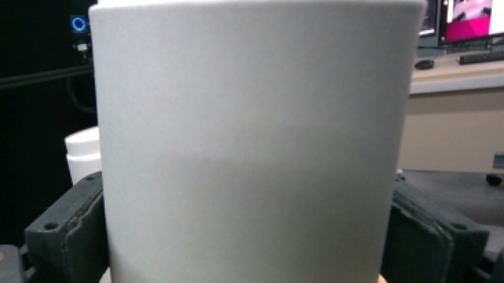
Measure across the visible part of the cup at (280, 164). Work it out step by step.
Actual size: about 6.4 cm
Edges: (102, 164), (395, 164)
Size in the image = 395 - 102 = 293 px
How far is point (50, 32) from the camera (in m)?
1.271
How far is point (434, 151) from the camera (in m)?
1.280
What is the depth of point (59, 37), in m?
1.305
